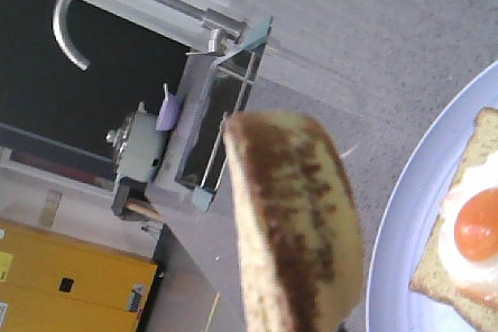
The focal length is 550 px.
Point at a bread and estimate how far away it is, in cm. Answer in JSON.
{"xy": [296, 217], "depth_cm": 9.1}
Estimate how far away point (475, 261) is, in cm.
27.3
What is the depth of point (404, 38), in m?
0.50
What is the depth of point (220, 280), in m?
0.80
